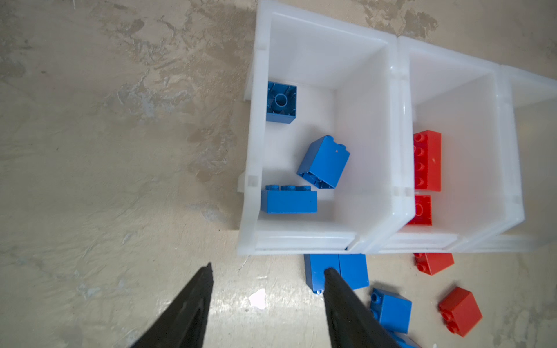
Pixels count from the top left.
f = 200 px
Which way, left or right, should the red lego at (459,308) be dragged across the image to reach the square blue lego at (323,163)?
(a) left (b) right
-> a
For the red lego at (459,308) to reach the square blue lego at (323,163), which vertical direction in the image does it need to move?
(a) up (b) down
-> a
